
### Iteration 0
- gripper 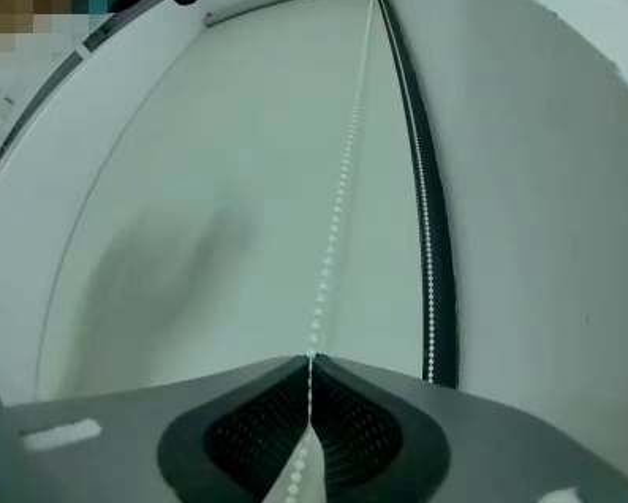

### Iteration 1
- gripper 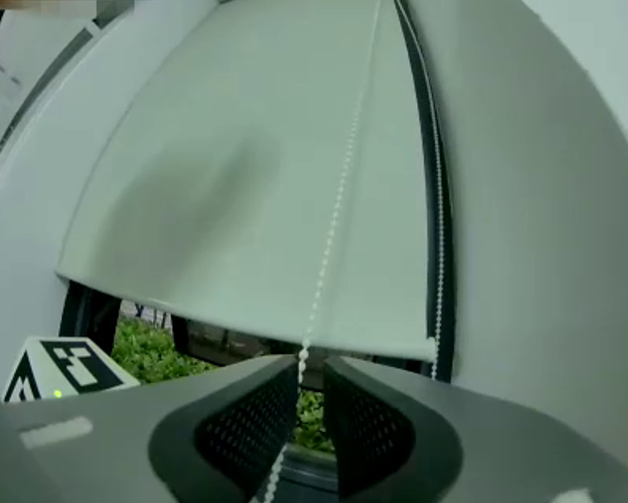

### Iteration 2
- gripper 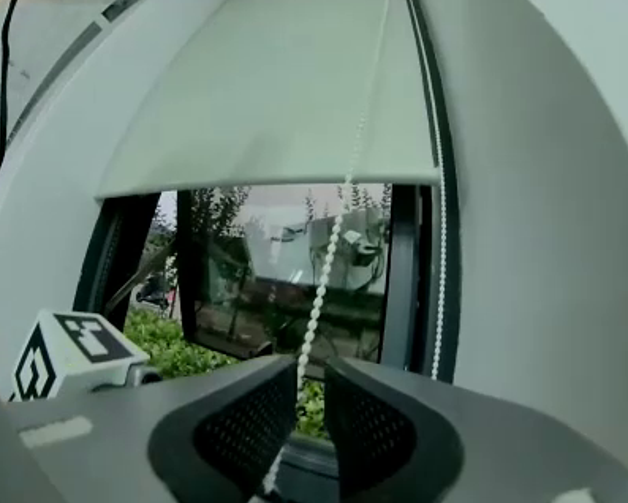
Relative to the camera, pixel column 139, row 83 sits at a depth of 0.475 meters.
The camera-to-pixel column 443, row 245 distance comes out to 0.259 meters.
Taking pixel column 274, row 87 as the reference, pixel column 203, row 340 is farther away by 0.283 meters.
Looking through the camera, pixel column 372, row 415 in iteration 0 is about 0.068 meters away.
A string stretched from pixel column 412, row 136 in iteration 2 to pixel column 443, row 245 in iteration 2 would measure 0.162 meters.
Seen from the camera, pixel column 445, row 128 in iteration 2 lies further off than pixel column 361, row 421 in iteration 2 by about 0.217 meters.
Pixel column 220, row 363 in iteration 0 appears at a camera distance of 0.252 meters.
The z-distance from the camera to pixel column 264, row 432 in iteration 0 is 0.075 meters.
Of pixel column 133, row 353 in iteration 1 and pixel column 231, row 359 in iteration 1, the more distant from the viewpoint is pixel column 133, row 353 in iteration 1.
